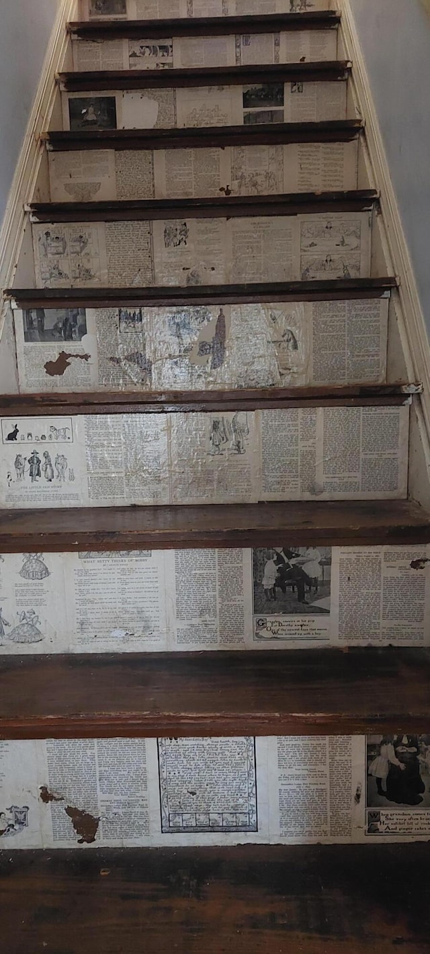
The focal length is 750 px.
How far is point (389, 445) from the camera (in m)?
1.564
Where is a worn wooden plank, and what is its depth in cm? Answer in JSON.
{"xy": [205, 293], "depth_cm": 167.8}
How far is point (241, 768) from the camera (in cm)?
141.0
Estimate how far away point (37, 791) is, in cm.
142.1
